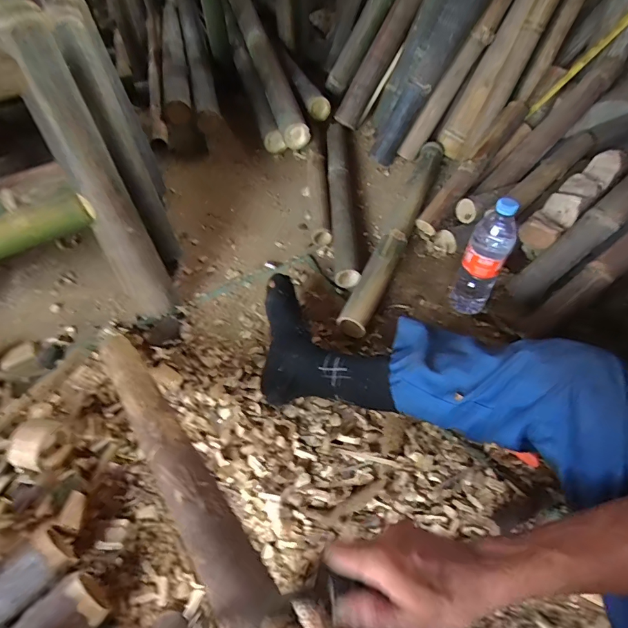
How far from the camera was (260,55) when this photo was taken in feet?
4.304

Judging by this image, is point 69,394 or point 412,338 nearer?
point 412,338

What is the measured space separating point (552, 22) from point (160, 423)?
3.948 feet

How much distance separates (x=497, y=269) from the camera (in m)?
0.726

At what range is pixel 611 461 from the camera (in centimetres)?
41.6

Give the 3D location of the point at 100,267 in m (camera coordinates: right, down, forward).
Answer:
(-0.482, -0.105, 0.956)

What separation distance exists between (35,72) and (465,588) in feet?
2.696

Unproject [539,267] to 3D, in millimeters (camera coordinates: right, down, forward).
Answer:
(408, -84, 766)

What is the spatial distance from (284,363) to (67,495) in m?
0.361

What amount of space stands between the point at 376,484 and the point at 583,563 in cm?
29.6

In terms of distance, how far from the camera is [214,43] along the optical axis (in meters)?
1.426

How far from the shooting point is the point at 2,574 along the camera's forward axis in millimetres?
497

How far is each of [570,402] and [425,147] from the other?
0.858 m

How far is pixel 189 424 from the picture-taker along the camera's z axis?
2.285ft

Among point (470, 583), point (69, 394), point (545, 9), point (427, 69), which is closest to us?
point (470, 583)

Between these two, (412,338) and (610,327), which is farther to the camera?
(610,327)

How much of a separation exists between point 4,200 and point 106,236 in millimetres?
171

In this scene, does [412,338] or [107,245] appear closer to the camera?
[412,338]

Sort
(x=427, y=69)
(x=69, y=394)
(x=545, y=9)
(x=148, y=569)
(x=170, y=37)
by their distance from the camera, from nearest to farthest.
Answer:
(x=148, y=569), (x=69, y=394), (x=545, y=9), (x=427, y=69), (x=170, y=37)

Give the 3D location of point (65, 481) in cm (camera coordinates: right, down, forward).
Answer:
(-36.6, 24.7, 62.4)

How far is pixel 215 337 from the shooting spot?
0.815 meters

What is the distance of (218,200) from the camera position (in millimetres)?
1142

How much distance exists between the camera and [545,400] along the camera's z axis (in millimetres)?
476
